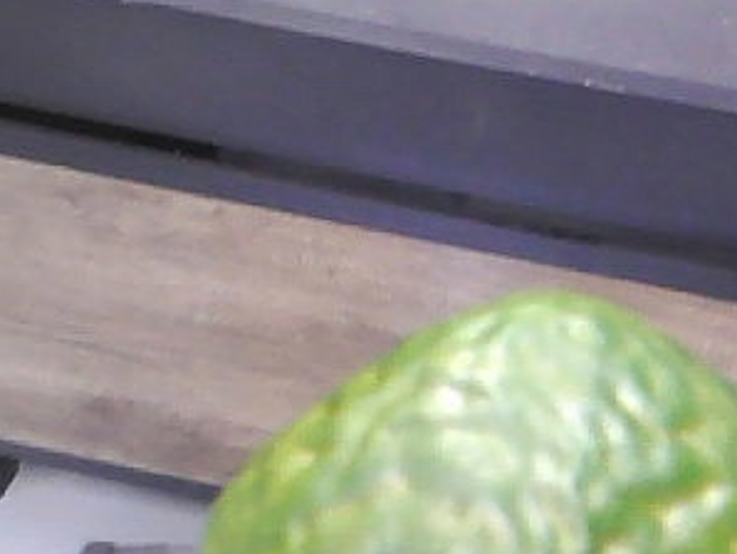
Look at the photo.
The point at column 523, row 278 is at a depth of 96.3 cm.
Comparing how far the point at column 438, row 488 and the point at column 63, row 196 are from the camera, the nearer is the point at column 438, row 488.
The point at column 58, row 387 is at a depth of 129.6 cm.
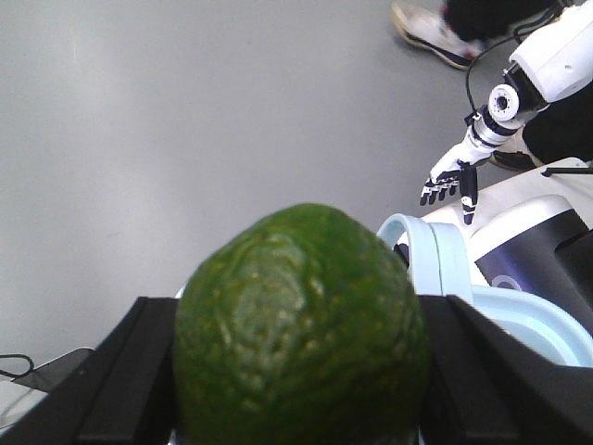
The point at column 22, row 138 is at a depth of 131.1 cm.
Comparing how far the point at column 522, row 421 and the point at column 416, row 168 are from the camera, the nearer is the point at column 522, row 421.
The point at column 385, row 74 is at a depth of 163.0 cm.
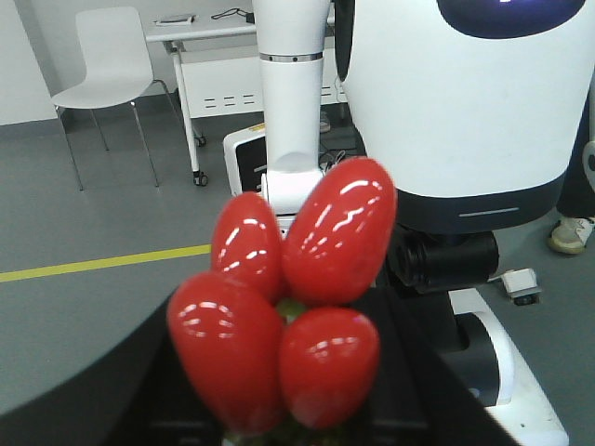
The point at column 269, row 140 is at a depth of 63.0 cm.
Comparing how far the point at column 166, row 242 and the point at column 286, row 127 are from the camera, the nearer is the point at column 286, row 127.
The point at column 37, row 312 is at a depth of 180.3 cm.
